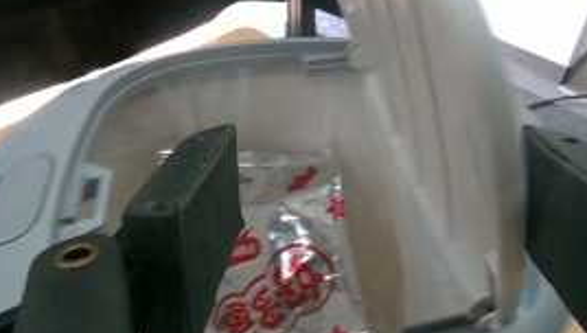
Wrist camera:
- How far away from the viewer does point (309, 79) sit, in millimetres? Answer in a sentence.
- From the viewpoint of this photo, point (309, 79) is 252 mm away.
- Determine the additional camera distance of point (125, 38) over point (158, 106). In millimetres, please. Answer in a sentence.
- In this image, point (125, 38) is behind point (158, 106) by roughly 1213 mm.
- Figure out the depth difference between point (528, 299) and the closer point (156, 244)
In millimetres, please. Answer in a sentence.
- Point (528, 299) sits deeper in the scene than point (156, 244), by 50 mm.
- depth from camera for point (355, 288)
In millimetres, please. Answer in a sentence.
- Along the camera's viewing axis, point (355, 288) is 266 mm out.
